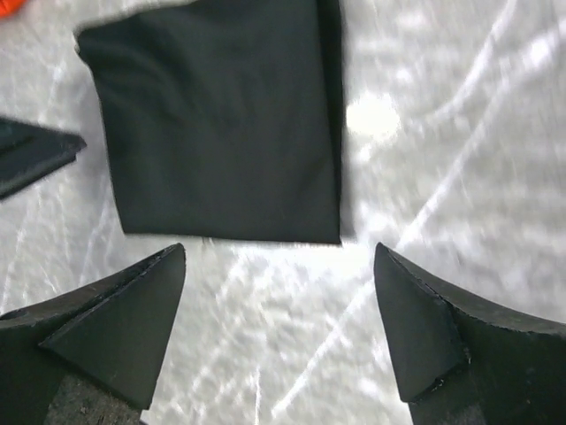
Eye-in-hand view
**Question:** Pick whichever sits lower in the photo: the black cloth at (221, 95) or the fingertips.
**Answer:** the fingertips

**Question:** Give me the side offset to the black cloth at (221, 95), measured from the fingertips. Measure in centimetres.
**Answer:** left by 5.2 centimetres

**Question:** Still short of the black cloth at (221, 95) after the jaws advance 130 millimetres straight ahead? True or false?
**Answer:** true

